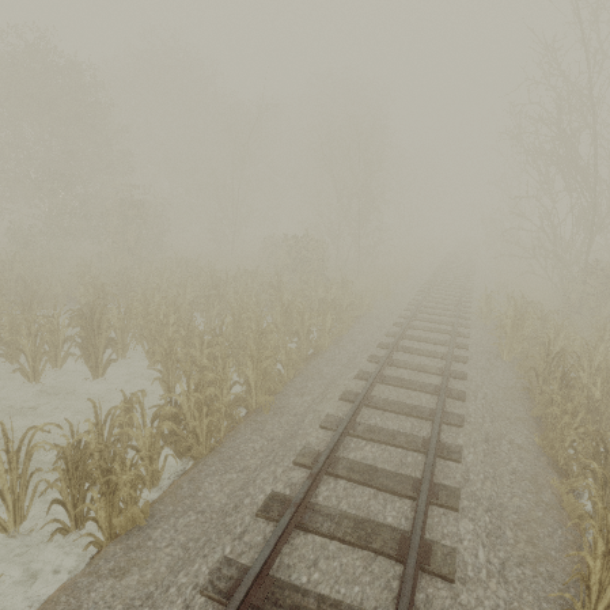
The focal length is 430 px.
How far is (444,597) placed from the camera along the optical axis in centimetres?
503

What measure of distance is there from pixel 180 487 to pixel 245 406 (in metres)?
3.36

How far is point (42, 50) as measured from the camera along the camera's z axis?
21.1 m

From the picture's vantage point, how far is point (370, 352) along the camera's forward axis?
1226 cm

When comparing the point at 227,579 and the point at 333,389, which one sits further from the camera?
the point at 333,389

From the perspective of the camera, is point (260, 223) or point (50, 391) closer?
point (50, 391)

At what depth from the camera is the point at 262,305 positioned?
591 inches

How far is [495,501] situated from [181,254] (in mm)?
23999

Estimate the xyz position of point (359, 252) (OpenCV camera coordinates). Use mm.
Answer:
(3247, -3226, 25380)

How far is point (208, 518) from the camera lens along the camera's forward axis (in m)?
6.19

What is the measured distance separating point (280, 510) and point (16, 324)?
32.9 ft

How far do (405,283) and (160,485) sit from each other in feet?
59.5

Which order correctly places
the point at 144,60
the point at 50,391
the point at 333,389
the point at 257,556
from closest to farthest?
the point at 257,556, the point at 333,389, the point at 50,391, the point at 144,60

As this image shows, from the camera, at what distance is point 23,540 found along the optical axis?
6.79 metres

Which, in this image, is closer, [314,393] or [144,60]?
[314,393]

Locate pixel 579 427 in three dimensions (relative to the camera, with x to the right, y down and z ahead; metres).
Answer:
(4.61, 2.01, 7.41)

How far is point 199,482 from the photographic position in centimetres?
691

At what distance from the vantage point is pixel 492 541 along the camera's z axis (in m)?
5.94

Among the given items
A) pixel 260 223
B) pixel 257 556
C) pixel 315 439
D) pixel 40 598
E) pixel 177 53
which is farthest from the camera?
pixel 260 223

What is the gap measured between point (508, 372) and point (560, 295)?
32.2ft
